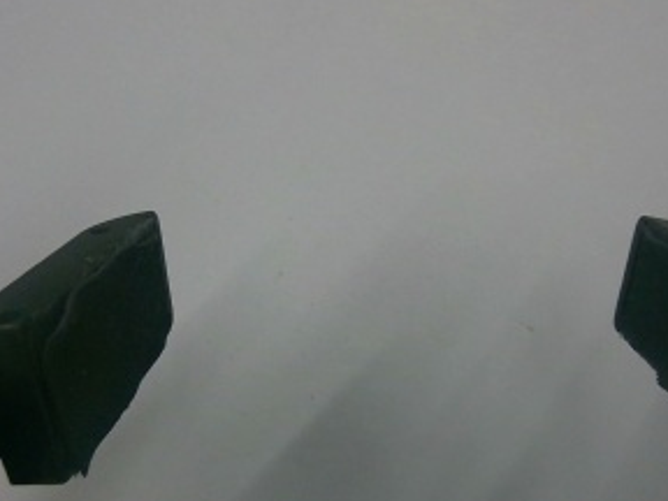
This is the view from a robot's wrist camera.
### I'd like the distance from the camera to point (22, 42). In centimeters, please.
Maybe 25.9 centimeters.

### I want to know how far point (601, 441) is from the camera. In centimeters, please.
It's roughly 11.3 centimeters from the lens.

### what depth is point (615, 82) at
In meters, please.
Depth: 0.184 meters.

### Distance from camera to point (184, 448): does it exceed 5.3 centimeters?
yes

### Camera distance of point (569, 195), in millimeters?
It's roughly 156 millimeters from the lens.

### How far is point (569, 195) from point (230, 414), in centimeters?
Roughly 12.0 centimeters.

